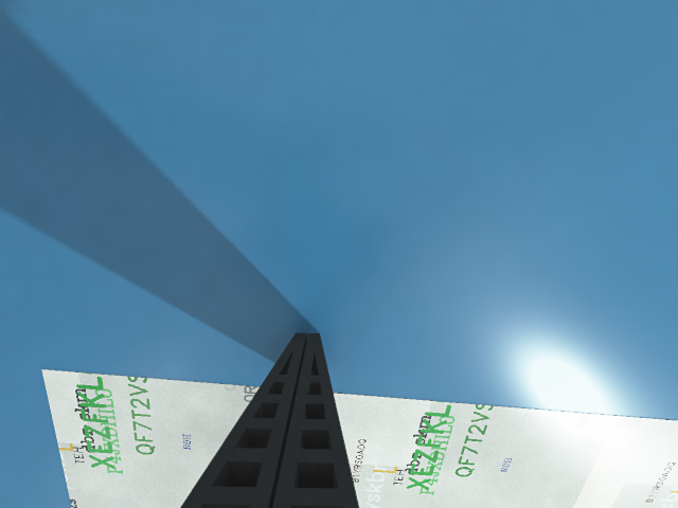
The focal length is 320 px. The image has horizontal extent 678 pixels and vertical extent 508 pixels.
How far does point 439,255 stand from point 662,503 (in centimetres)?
15.2

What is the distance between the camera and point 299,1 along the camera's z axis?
7.7cm

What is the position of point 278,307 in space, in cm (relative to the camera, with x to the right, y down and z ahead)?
(-2.0, 1.7, 10.3)

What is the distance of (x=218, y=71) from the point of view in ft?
0.267

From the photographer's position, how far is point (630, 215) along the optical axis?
95 millimetres

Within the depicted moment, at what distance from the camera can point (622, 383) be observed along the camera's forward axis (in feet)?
0.374

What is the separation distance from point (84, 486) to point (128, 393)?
0.053m

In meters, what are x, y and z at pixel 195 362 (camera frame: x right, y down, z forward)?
(-0.049, 0.037, 0.109)

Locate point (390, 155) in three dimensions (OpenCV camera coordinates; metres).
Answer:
(0.014, -0.028, 0.088)

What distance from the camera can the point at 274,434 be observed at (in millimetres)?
64

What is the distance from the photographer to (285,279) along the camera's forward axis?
0.100 m

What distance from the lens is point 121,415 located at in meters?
0.115

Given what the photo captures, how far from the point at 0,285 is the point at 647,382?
0.721ft

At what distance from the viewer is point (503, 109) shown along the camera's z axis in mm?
85

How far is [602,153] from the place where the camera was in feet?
0.292
